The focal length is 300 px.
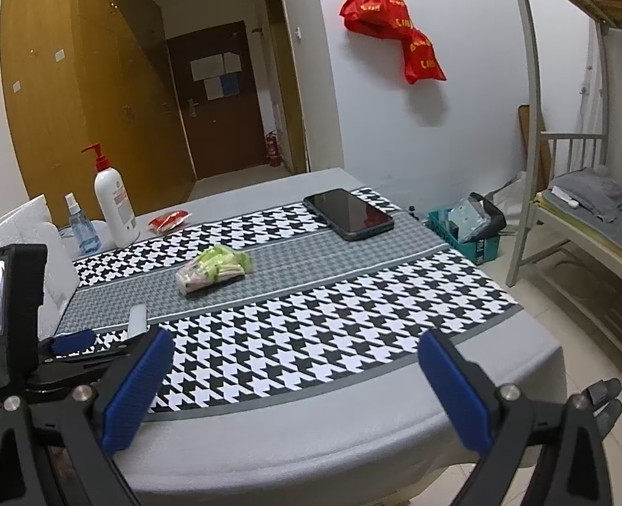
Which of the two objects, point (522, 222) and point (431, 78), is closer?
point (522, 222)

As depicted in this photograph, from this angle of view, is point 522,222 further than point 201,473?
Yes

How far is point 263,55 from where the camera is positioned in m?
3.146

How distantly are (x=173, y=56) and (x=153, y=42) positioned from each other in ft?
2.260

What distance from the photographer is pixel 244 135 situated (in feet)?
12.029

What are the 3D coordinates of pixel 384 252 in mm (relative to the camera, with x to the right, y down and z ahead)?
(88, 0, 348)

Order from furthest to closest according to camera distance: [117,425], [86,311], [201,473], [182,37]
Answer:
[182,37]
[86,311]
[201,473]
[117,425]

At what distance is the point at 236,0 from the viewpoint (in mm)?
2687

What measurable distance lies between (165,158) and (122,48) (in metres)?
1.185

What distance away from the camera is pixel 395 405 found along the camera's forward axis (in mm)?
182

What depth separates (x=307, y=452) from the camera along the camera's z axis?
0.160 m

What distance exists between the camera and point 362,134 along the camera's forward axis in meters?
1.376

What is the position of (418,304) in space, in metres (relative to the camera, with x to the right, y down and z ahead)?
(0.102, 0.049, 0.264)

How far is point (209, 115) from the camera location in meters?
3.412

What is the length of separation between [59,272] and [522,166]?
2477 mm

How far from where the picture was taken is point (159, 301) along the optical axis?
0.319 m

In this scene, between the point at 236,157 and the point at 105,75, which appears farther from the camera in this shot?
the point at 236,157

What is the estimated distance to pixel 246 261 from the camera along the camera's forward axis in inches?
13.51

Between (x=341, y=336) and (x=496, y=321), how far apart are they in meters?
0.143

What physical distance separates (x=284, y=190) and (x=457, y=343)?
1.498 ft

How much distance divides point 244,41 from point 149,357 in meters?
4.104

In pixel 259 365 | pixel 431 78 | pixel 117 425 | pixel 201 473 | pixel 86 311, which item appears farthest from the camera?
pixel 431 78

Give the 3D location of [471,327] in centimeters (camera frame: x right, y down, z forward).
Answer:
(14.1, 6.6, 22.7)
